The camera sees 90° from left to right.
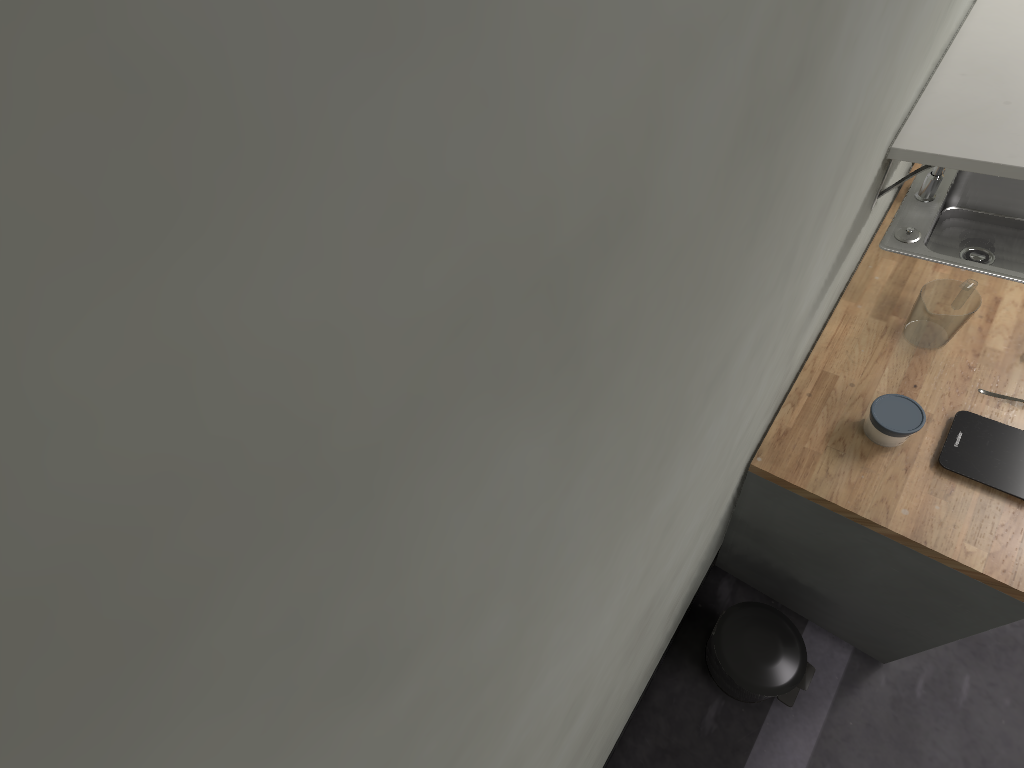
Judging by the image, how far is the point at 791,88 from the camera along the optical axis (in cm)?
30.3

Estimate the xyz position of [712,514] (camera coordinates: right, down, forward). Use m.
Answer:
(0.418, 0.272, 1.071)

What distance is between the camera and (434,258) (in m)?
0.13

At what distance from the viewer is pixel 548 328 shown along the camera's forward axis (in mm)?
187

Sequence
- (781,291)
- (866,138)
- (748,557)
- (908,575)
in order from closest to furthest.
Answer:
(781,291) < (866,138) < (908,575) < (748,557)

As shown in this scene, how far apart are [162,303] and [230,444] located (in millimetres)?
32

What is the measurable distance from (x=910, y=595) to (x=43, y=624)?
1658 mm

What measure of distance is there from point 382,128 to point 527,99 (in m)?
0.05

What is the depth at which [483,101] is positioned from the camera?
0.12 metres

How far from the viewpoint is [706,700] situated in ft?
5.76

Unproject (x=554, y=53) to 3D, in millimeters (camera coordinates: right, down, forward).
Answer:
(11, -84, 131)

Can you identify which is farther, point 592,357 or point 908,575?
point 908,575

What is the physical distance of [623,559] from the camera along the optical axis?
0.48 metres

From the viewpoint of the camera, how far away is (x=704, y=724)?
1.72 metres

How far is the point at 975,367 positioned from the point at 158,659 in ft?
5.52

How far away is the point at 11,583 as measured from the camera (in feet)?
0.27

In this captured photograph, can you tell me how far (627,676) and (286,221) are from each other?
1151mm

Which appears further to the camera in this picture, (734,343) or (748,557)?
(748,557)

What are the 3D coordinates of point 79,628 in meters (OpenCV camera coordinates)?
(-0.078, 0.044, 0.093)

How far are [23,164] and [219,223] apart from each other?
0.079 ft

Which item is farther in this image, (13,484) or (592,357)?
(592,357)

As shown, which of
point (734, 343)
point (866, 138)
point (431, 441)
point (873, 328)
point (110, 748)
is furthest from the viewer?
point (873, 328)

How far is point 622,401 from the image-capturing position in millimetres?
289
